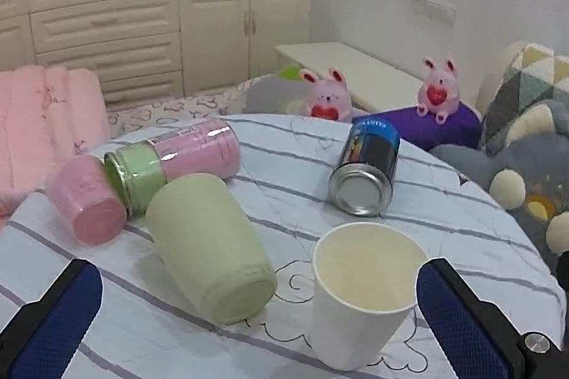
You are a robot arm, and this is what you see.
please estimate depth for the blue can @ (359, 187)
Reply in plain English. -> The blue can @ (359, 187) appears at a camera distance of 35.8cm.
How wide is the blue can @ (359, 187) from the gripper's point of view? Reply in plain English. -> The physical width of the blue can @ (359, 187) comes out to 5.7cm.
At what distance from the camera does the pink cup @ (77, 187) appear? Reply in plain English. -> The estimated depth of the pink cup @ (77, 187) from the camera is 31.8cm.
How far does the white paper cup @ (366, 265) lie from the point of view of this shot? Reply in plain English. -> Seen from the camera, the white paper cup @ (366, 265) lies at a depth of 22.9cm.
